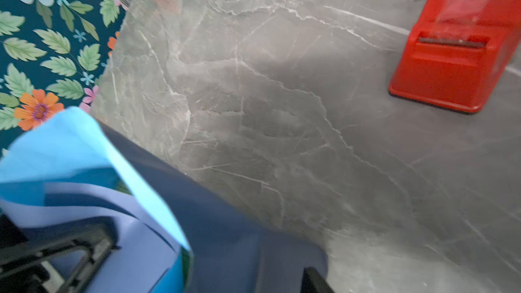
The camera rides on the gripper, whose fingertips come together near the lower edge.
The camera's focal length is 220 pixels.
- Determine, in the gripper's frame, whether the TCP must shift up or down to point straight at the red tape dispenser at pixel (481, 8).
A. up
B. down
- A
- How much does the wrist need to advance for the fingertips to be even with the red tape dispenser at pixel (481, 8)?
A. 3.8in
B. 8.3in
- A
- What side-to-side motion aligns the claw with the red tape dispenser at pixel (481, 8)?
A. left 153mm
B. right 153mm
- B
